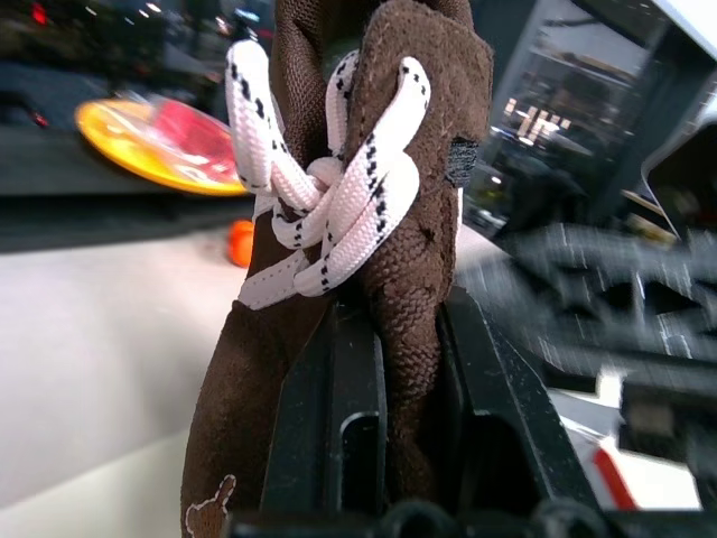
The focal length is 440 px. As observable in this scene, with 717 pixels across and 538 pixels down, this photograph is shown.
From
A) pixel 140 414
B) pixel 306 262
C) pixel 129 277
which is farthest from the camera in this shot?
pixel 129 277

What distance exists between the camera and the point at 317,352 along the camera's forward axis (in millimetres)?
68

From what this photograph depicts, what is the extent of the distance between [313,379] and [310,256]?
25mm

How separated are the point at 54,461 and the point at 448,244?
262 mm

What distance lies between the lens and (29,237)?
13.82 inches

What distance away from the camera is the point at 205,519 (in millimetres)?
98

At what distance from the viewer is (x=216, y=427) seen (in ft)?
0.343

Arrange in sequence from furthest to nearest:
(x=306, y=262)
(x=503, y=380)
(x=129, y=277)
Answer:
(x=129, y=277) → (x=306, y=262) → (x=503, y=380)

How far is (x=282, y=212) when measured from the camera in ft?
0.268

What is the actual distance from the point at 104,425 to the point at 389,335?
10.30 inches

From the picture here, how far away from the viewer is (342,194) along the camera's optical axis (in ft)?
0.219

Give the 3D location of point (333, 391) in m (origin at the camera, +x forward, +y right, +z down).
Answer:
(0.061, -0.004, 0.017)

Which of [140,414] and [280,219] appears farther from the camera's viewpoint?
[140,414]

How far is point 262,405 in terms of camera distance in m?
0.100

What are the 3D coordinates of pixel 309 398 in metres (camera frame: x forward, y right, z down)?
(0.062, -0.007, 0.018)

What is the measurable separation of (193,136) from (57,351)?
245 mm

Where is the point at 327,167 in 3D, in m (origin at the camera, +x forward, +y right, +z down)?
(0.076, -0.005, -0.018)

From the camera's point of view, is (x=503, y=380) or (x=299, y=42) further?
(x=299, y=42)

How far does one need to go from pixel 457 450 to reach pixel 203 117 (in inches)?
18.42

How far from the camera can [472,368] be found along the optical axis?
2.51 inches

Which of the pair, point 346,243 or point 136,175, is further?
point 136,175

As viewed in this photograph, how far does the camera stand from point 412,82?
0.233 ft

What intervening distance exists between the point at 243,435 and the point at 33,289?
0.322 metres
